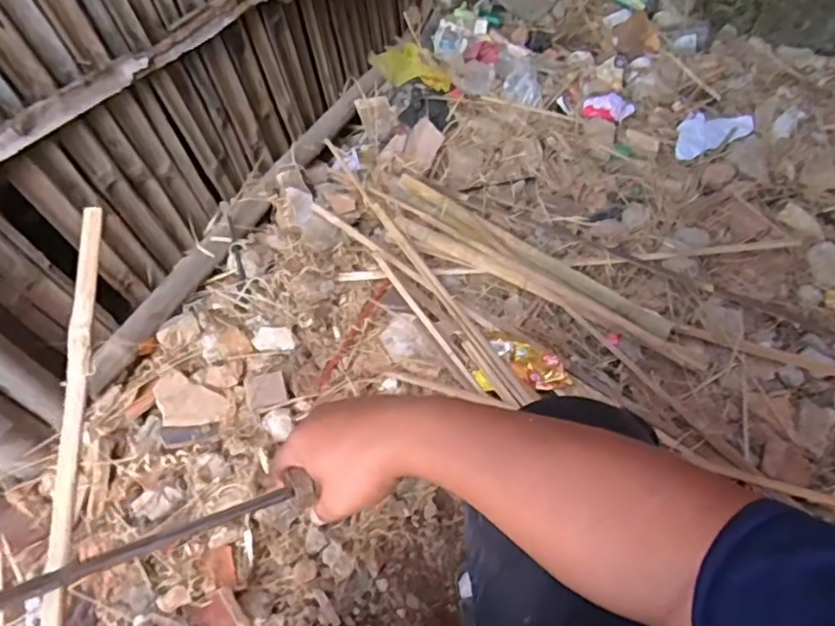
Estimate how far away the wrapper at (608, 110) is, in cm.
126.1
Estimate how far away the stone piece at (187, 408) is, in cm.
85.1
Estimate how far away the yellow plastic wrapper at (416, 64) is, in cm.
132.4
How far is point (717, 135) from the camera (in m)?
1.231
